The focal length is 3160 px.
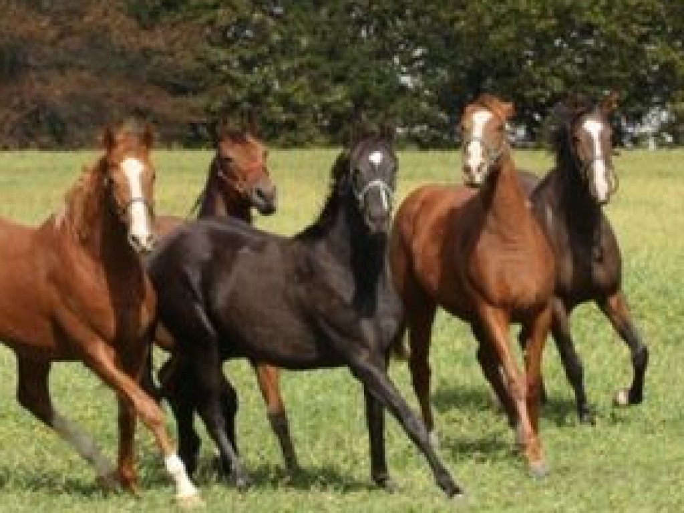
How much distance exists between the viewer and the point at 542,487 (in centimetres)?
1800

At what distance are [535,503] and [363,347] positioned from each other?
4.38ft

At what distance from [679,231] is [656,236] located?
187cm

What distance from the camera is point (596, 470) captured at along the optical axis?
1934cm

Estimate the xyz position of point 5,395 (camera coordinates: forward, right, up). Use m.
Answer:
(25.61, -2.73, -1.13)

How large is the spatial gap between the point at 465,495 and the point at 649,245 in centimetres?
3132

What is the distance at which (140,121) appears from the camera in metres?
18.7

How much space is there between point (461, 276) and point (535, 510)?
16.4 feet

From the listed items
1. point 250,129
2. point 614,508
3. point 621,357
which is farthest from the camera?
point 621,357

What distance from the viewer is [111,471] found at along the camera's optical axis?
1811 centimetres

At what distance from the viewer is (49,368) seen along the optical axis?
63.7ft

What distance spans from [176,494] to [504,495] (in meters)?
1.81

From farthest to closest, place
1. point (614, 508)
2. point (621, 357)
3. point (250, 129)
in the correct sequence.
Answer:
point (621, 357) → point (250, 129) → point (614, 508)

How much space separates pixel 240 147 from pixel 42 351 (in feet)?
14.0

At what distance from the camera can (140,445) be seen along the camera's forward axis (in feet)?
70.7

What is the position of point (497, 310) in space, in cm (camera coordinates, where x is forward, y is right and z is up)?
(2023, 99, -35)

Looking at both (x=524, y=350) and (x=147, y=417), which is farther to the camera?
(x=524, y=350)

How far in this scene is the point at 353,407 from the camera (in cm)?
2442

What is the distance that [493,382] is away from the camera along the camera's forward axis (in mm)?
22984

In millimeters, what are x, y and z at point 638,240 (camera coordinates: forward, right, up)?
(49375, 4638, 245)

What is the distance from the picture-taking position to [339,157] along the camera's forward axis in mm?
17687

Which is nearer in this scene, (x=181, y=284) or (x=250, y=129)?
(x=181, y=284)

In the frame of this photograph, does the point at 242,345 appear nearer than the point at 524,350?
Yes
